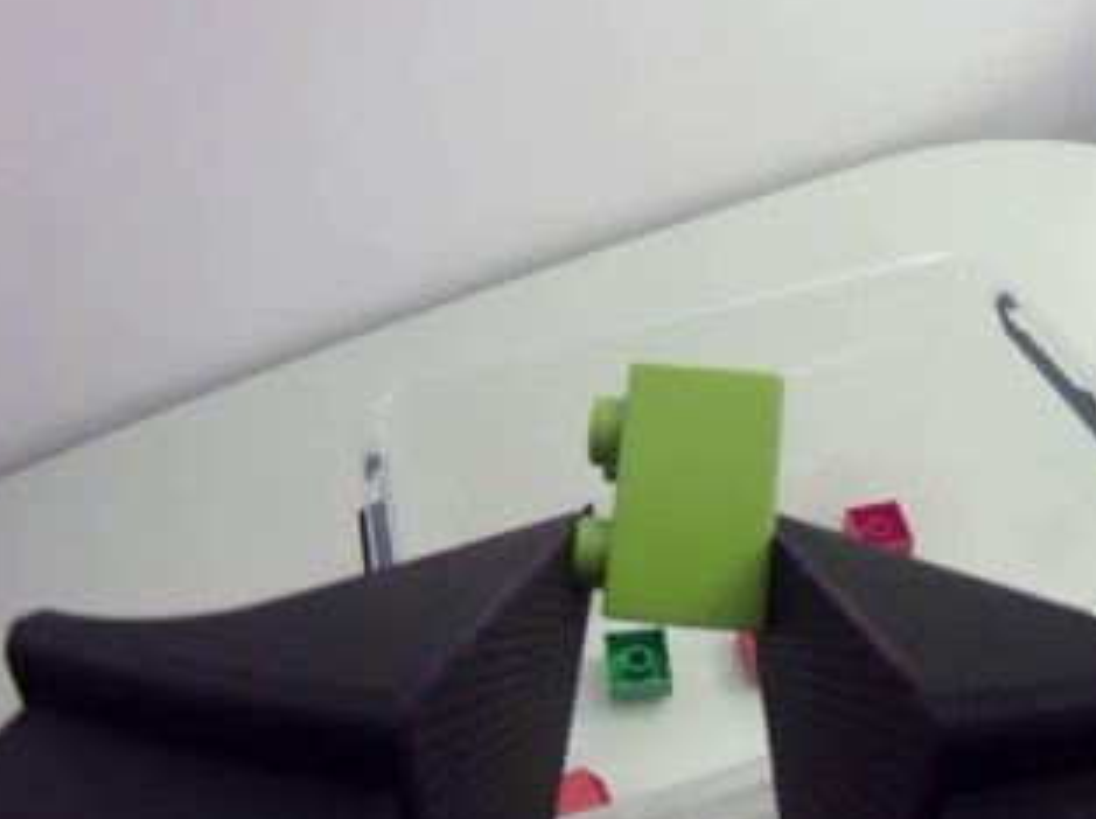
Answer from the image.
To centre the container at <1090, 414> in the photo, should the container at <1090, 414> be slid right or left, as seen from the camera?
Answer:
left
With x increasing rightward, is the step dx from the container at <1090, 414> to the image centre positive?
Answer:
no
